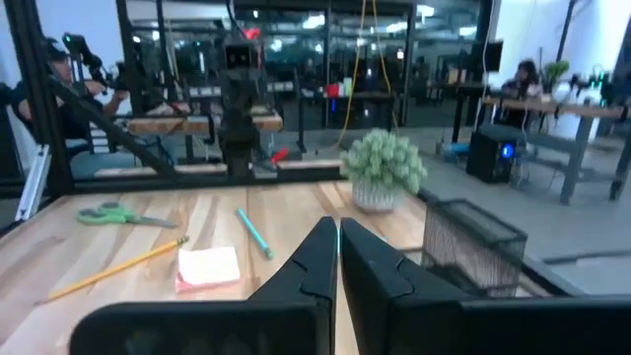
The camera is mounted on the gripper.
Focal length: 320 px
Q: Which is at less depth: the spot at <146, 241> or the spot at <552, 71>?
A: The spot at <146, 241>
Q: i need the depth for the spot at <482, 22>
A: 15 feet
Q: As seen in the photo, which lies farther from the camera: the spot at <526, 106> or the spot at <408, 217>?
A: The spot at <526, 106>
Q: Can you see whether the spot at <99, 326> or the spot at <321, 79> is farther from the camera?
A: The spot at <321, 79>
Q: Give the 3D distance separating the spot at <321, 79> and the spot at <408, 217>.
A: 14 feet
